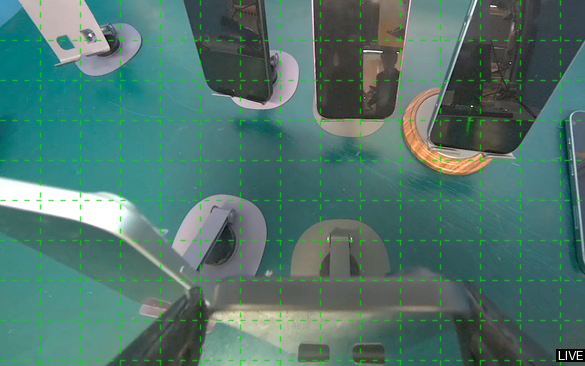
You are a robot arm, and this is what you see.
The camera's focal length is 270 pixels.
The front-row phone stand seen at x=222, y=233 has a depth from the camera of 0.249 m.
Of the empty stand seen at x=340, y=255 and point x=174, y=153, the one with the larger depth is point x=174, y=153.
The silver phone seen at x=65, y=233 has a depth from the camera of 0.101 m.
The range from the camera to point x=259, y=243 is 0.248 m.
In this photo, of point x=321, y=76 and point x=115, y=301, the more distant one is point x=115, y=301.
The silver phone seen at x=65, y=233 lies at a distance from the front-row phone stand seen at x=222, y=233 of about 0.151 m.
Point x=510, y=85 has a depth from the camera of 0.158 m.
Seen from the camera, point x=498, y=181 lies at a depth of 0.227 m.
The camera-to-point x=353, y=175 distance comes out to 0.254 m.
